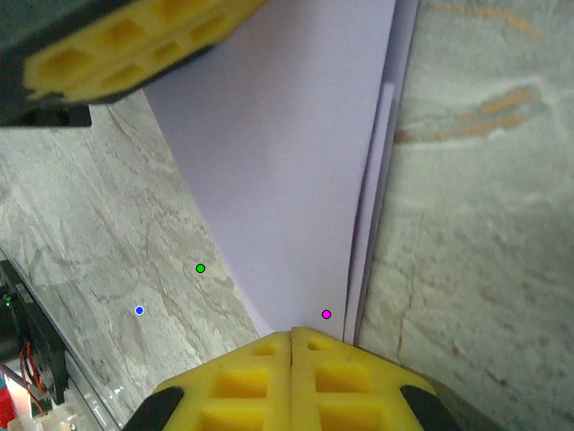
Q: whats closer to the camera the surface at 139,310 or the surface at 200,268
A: surface at 200,268
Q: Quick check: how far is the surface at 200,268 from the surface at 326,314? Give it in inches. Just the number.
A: 2.2
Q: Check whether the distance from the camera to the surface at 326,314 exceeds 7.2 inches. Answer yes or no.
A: no
